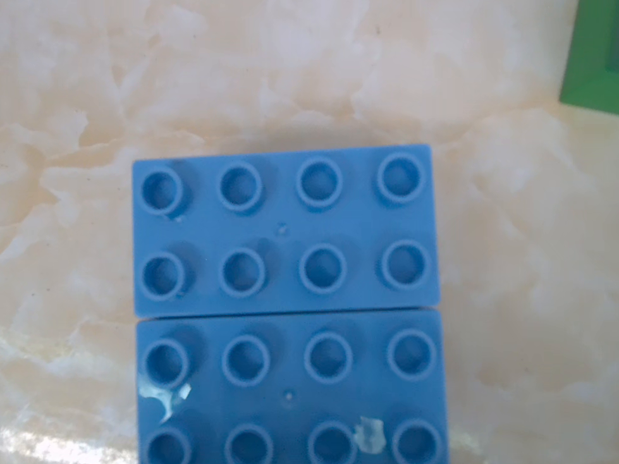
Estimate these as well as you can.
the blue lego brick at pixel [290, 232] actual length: 2.3 inches.
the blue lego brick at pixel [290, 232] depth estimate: 3.3 inches.
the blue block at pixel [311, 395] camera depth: 3.2 inches.
